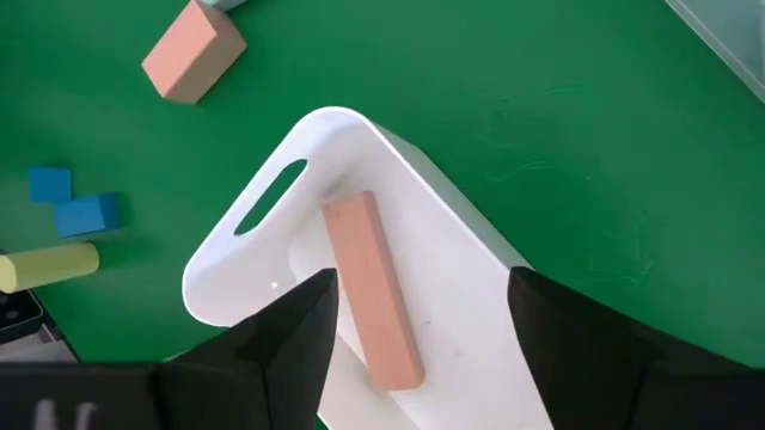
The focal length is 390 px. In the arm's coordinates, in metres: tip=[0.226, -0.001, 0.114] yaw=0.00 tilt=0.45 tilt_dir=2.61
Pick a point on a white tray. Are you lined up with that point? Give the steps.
White tray: pixel (257, 269)
Spot straight below the gripper: (479, 227)
Gap right in the image ≈ -0.127 m
Gap up in the image ≈ -0.031 m
Image right, in the arm's axes = (cos(yaw), sin(yaw)) = (cos(0.00), sin(0.00)) = (1.000, 0.000)
Image up, in the arm's axes = (-sin(yaw), cos(yaw)) = (0.000, 1.000)
Move = gap right × image right + gap up × image up = -0.127 × (1.000, 0.000) + (-0.031) × (0.000, 1.000) = (-0.127, -0.031) m
New position = tip + move = (0.226, -0.001) + (-0.127, -0.031) = (0.099, -0.032) m
Distance to move = √((-0.127)² + (-0.031)²) = 0.131 m
Lined up (within 0.02 m)? 0.131 ≥ 0.02, so no
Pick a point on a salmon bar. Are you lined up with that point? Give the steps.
Salmon bar: pixel (373, 293)
Spot straight below the gripper: (479, 227)
Gap right in the image ≈ -0.060 m
Gap up in the image ≈ -0.044 m
Image right, in the arm's axes = (cos(yaw), sin(yaw)) = (cos(0.00), sin(0.00)) = (1.000, 0.000)
Image up, in the arm's axes = (-sin(yaw), cos(yaw)) = (0.000, 1.000)
Move = gap right × image right + gap up × image up = -0.060 × (1.000, 0.000) + (-0.044) × (0.000, 1.000) = (-0.060, -0.044) m
New position = tip + move = (0.226, -0.001) + (-0.060, -0.044) = (0.166, -0.045) m
Distance to move = √((-0.060)² + (-0.044)²) = 0.074 m
Lined up (within 0.02 m)? 0.074 ≥ 0.02, so no
